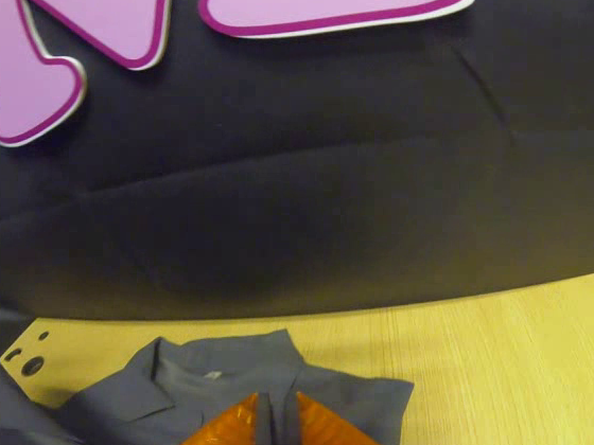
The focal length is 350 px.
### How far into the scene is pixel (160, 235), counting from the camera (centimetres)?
Close to 27.5 cm.

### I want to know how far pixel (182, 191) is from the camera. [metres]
Depth: 0.239 m.

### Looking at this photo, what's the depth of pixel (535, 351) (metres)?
Roughly 0.251 m.

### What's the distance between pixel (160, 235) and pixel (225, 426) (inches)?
approx 8.3 in

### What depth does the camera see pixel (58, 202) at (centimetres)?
Approximately 24.6 cm.

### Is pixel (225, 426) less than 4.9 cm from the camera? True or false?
False.

